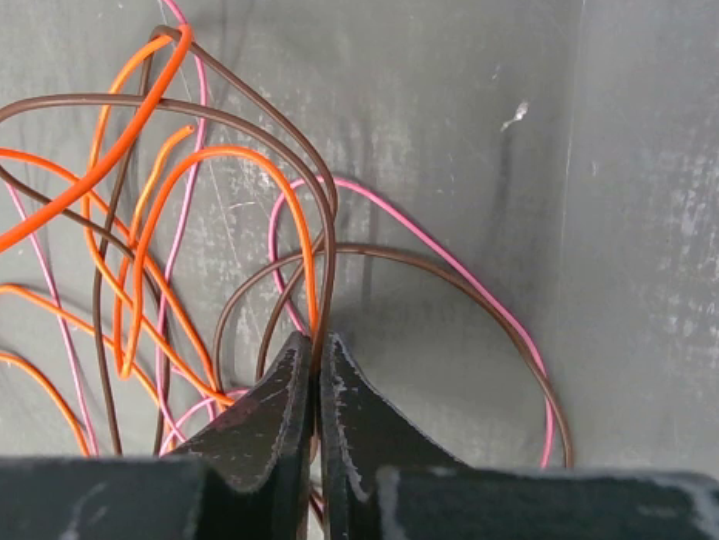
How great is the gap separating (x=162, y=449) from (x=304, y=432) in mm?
117

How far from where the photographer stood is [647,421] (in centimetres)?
13.1

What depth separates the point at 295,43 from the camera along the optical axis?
0.424ft

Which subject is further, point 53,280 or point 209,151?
point 53,280

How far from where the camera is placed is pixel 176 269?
161 millimetres

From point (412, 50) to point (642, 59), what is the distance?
42 millimetres

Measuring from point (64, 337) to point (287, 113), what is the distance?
10.7cm

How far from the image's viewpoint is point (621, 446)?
5.29 inches

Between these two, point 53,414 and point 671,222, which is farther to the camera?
point 53,414

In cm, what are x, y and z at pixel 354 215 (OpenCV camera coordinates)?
(-0.1, -1.3, 13.8)

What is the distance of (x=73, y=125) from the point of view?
15.7cm

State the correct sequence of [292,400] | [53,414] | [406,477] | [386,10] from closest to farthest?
[406,477]
[292,400]
[386,10]
[53,414]

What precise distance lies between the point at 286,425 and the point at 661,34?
3.61 inches

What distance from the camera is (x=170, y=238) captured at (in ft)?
0.52

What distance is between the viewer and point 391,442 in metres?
0.08

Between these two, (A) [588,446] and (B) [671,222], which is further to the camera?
(A) [588,446]

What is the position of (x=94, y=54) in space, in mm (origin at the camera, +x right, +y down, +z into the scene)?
(-67, -54, 148)

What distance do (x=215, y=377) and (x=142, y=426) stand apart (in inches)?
1.54

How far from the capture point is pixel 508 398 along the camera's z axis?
0.459 feet

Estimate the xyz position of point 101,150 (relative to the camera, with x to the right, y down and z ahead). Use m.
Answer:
(-0.068, -0.032, 0.156)

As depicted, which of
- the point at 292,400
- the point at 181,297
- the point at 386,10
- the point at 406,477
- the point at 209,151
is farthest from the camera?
the point at 181,297

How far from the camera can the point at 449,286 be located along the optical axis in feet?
0.45

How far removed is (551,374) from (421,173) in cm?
5.2
